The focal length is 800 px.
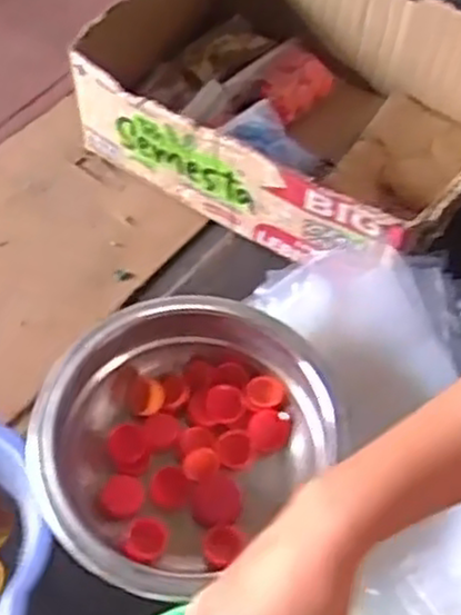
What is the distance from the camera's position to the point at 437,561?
57.0cm

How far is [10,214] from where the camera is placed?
0.795 metres

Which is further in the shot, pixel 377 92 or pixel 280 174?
pixel 377 92

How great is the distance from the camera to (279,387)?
26.27 inches

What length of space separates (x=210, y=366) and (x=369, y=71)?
41.9cm

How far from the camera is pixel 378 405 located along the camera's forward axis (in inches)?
25.10

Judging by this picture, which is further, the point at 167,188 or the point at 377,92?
the point at 377,92

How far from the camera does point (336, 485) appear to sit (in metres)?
0.387

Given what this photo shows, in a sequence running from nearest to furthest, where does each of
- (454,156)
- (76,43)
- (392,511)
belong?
(392,511), (76,43), (454,156)

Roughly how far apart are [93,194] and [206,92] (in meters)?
0.157

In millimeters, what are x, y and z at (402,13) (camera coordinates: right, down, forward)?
(173, -296, 805)

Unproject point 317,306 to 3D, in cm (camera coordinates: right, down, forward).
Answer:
(7.2, -0.2, 67.2)

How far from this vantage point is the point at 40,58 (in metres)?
0.905

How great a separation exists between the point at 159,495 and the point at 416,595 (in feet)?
0.648

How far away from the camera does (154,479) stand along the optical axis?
2.058 ft

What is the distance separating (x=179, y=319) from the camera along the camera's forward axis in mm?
643

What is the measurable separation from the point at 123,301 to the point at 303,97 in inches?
11.75

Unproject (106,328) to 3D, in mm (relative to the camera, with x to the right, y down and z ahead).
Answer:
(-98, 16, 625)

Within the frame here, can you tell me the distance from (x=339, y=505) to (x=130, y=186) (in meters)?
0.500

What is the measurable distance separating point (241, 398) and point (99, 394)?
0.117 meters

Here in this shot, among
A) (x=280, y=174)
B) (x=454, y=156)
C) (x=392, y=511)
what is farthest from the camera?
(x=454, y=156)

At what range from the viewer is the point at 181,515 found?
61.7 centimetres
